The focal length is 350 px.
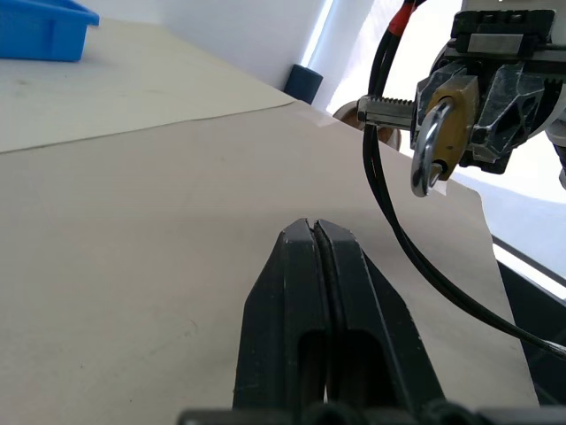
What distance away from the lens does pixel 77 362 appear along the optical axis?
138mm

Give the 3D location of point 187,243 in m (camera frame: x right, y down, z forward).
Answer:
(-0.062, 0.020, 0.226)

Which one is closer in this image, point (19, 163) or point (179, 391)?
point (179, 391)

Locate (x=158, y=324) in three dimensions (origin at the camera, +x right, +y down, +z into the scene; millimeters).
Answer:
(-61, 54, 169)

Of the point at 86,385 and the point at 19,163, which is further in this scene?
the point at 19,163

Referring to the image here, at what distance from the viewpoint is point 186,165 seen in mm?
311

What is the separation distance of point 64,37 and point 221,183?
0.266m

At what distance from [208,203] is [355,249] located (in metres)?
0.211

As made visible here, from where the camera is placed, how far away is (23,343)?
136 millimetres

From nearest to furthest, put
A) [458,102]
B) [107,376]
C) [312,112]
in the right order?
[458,102], [107,376], [312,112]

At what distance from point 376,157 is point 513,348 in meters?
0.202

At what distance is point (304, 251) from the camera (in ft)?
0.247

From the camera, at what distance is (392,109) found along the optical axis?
0.161 meters

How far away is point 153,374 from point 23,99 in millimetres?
283

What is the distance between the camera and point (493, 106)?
4.80 inches

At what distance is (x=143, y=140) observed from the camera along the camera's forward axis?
323 mm

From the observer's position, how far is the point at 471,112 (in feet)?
0.374

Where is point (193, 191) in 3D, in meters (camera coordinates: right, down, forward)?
(-0.073, -0.018, 0.279)

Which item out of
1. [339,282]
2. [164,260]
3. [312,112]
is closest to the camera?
[339,282]

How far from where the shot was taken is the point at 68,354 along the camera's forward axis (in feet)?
0.455

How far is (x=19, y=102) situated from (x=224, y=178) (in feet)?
0.600

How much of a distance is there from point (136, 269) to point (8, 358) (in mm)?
71
